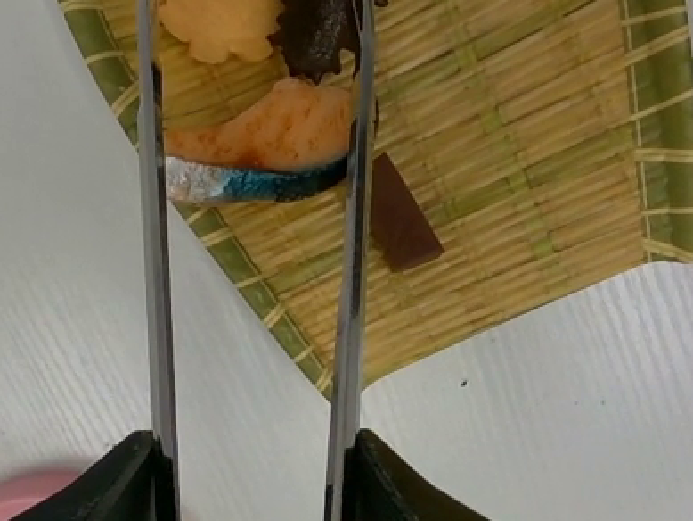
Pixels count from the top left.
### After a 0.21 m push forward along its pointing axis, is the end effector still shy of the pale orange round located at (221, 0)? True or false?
False

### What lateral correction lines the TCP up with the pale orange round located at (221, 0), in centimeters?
1.0 to the left

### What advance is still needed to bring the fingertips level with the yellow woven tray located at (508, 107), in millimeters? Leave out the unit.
123

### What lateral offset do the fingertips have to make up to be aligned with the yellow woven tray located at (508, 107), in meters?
0.081 to the right

